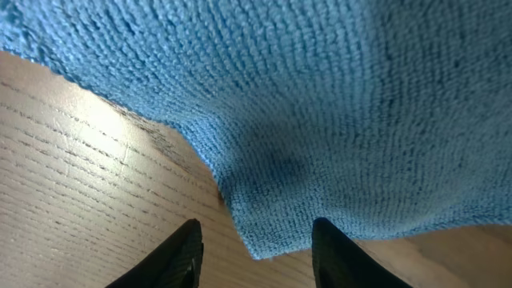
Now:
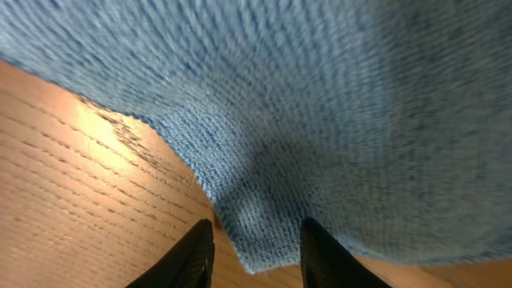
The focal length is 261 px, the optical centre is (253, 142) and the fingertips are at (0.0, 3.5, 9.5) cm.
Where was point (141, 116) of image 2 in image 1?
[171, 122]
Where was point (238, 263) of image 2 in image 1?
[246, 250]
